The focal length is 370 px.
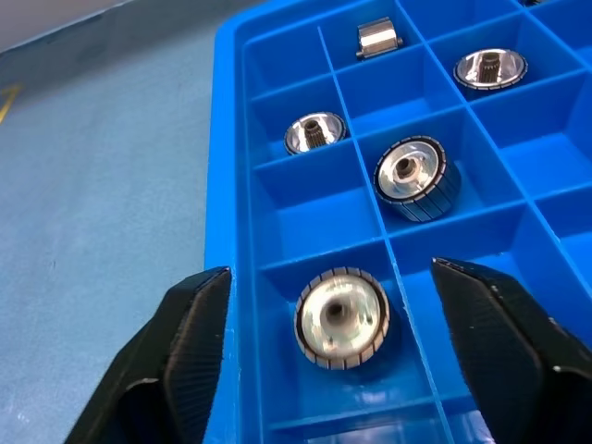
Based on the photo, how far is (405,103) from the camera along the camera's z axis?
213 millimetres

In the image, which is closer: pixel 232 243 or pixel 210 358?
pixel 210 358

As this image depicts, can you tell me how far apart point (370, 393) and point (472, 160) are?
0.11 meters

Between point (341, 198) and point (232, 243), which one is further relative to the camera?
point (341, 198)

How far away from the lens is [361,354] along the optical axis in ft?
0.42

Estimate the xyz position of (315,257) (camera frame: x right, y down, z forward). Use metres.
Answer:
(0.008, 0.013, 0.145)

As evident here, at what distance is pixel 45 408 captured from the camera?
205mm

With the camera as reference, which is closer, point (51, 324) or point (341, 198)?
point (341, 198)

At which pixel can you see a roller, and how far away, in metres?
(340,317), 0.137 metres

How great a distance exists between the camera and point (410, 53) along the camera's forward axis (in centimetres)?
19.2

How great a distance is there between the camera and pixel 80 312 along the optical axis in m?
0.24

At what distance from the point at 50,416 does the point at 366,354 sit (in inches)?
7.37

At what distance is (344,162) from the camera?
181 millimetres

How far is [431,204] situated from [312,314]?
72 mm

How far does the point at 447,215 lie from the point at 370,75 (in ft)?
0.29

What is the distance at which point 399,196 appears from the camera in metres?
0.16

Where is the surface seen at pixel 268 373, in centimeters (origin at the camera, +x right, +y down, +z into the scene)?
(-1.0, 5.3, 13.0)

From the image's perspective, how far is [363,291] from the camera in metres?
0.14
